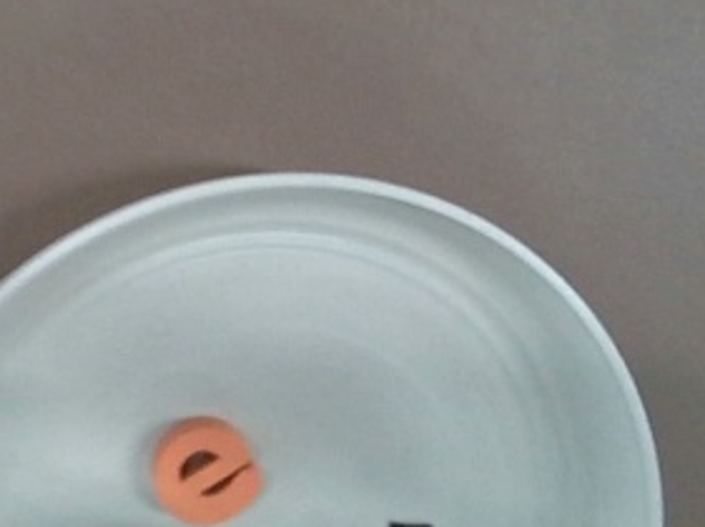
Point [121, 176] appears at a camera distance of 9.1 in.
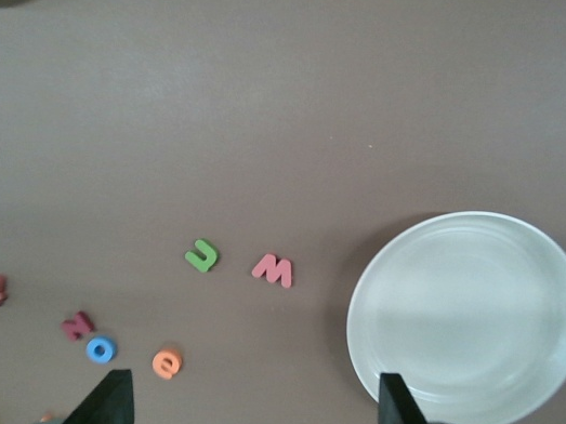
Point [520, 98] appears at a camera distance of 13.4 in.
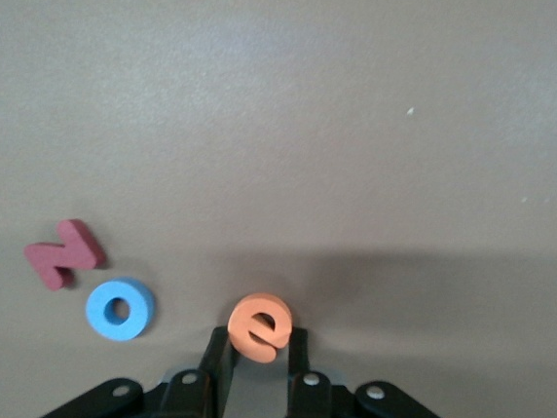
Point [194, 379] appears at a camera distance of 4.6 in.
